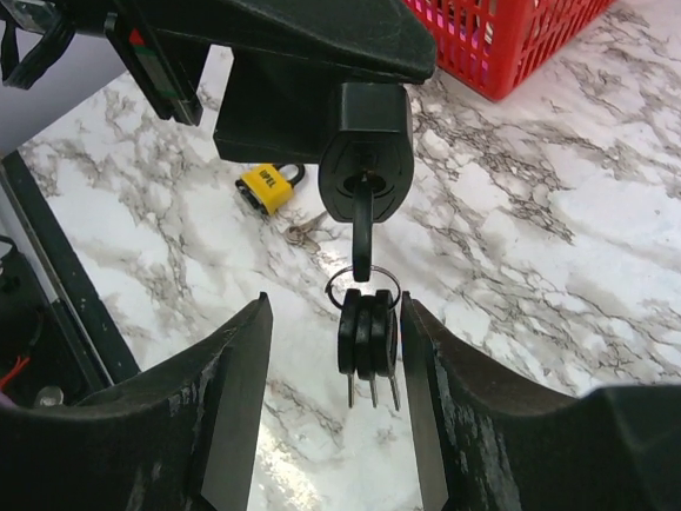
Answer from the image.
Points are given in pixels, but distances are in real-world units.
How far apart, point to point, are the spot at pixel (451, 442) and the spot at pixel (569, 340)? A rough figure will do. About 349 millimeters
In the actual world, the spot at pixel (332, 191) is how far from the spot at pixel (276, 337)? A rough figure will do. About 297 millimeters
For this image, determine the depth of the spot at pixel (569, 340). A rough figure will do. About 376 millimeters
